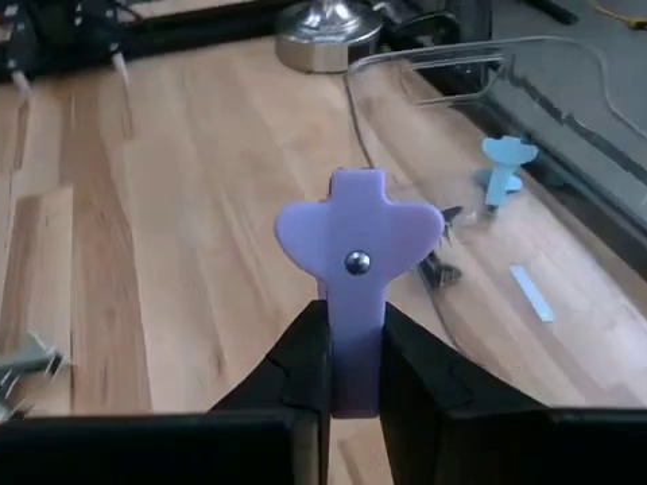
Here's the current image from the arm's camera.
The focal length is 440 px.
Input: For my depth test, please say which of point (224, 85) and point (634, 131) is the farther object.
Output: point (634, 131)
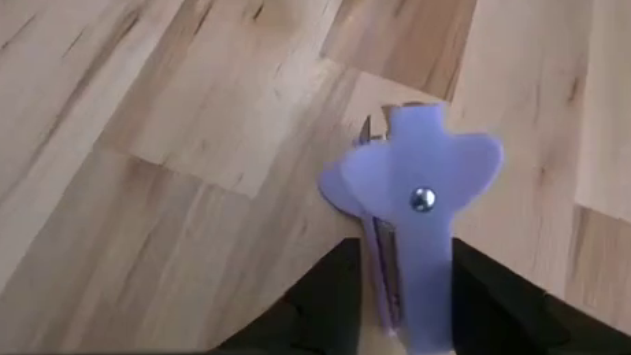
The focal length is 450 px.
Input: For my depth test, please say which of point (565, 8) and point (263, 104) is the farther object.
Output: point (565, 8)
